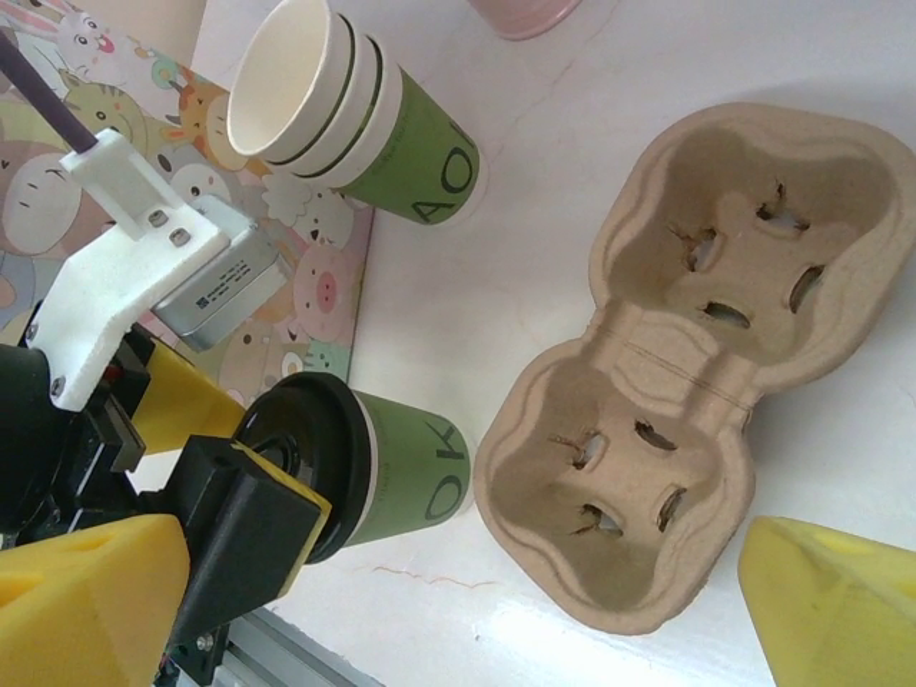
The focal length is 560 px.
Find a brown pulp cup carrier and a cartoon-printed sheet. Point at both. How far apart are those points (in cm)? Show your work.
Brown pulp cup carrier: at (673, 372), depth ≈ 21.6 cm
Cartoon-printed sheet: at (308, 274), depth ≈ 37.9 cm
Gap across the image ≈ 19.2 cm
Depth gap = 37.9 - 21.6 = 16.3 cm
Total distance = √(gap across the image² + depth gap²) = √(19.2² + 16.3²) = 25.2 cm
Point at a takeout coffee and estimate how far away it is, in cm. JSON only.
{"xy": [408, 464], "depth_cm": 26.8}
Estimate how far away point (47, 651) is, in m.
0.065
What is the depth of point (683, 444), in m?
0.244
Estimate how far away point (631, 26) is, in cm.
32.4
